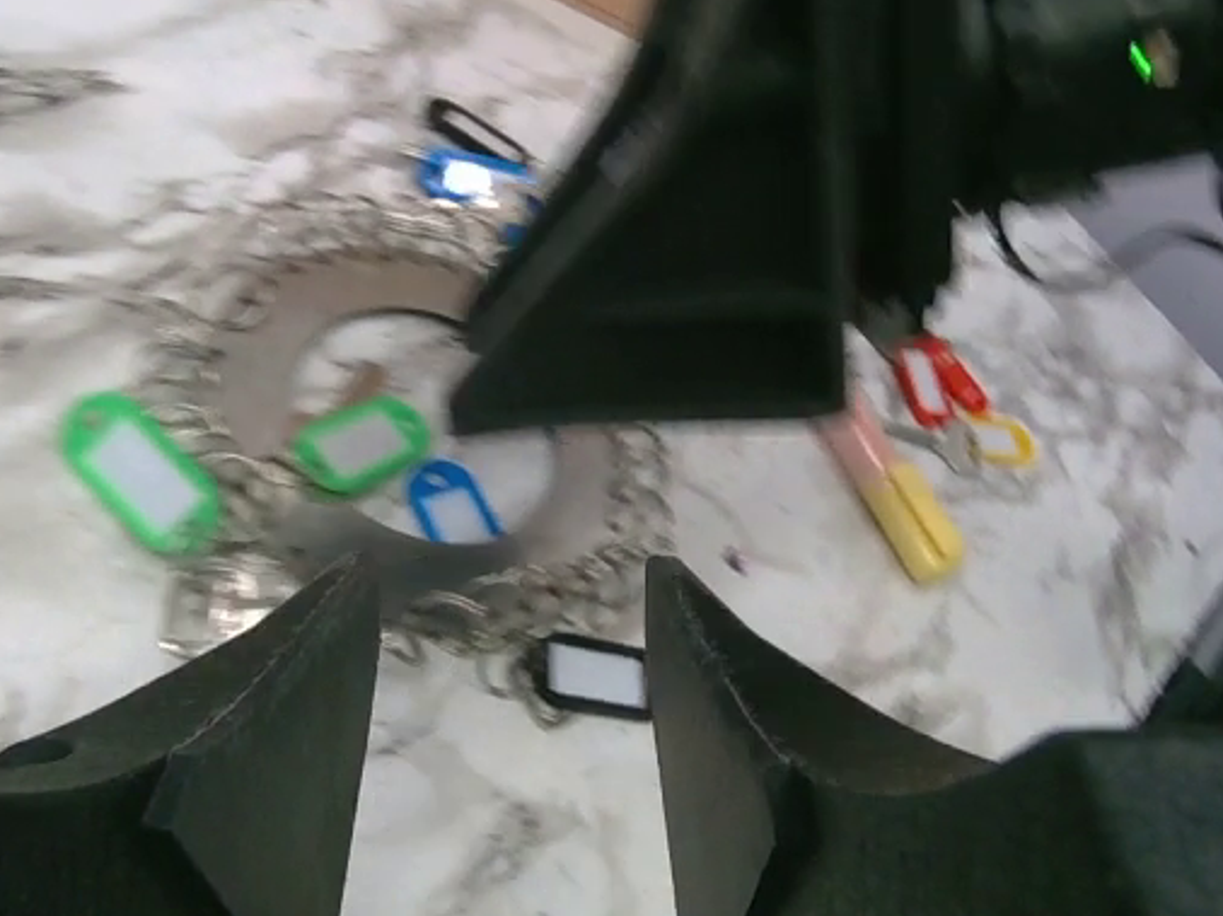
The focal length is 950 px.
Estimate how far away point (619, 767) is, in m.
0.26
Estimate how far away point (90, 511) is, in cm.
23.3
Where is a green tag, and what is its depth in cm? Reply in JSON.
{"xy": [155, 491], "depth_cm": 24.2}
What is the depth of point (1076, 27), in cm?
16.6
